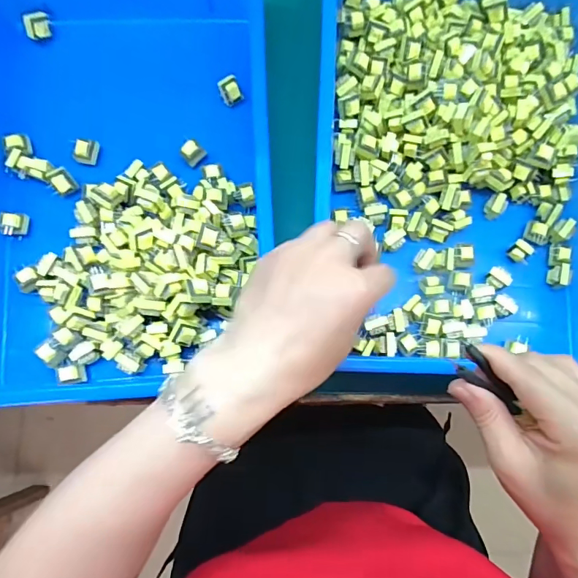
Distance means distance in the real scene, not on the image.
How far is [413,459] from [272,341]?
32.3 cm

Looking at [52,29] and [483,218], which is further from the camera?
[52,29]

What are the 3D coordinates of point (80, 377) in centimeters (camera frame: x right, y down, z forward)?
(-16.5, 7.3, 35.3)

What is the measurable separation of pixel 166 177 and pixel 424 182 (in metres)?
0.23

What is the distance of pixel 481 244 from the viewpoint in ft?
1.24

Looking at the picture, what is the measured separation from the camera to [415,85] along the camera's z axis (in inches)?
14.90

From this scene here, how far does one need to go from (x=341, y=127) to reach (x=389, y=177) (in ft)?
0.20

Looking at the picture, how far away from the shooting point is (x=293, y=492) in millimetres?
487

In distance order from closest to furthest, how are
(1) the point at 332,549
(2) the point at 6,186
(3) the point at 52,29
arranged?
(1) the point at 332,549
(2) the point at 6,186
(3) the point at 52,29

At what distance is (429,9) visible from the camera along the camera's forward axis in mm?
402

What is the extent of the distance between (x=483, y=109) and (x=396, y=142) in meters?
0.07

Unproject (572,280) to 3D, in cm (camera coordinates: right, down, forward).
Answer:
(24.9, -0.7, 35.4)

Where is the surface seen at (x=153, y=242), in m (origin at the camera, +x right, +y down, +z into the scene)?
(-0.107, -0.036, 0.362)

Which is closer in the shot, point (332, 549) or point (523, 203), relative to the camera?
point (332, 549)

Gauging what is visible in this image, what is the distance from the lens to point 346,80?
39.1 cm

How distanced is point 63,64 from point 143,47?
8.0cm

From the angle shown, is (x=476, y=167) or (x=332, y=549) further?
(x=476, y=167)

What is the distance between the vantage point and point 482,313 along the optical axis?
1.147 ft

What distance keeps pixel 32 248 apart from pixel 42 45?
190 millimetres

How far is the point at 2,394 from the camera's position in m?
0.35

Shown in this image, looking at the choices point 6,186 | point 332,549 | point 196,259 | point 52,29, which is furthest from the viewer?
point 52,29

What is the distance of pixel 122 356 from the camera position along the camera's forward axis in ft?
1.15

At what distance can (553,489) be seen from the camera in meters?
0.21
